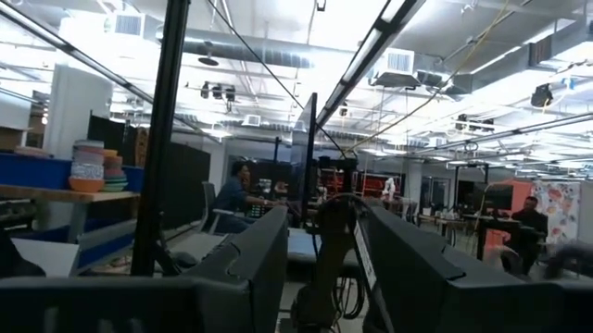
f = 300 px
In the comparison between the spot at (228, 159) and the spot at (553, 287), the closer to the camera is the spot at (553, 287).
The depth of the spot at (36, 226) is 3.2 metres.
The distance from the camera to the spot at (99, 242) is 3.0 metres.
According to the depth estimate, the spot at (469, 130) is 5.2 metres from the camera.
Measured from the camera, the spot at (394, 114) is 5.3 metres away.
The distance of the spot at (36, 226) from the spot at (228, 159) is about 2.8 metres.
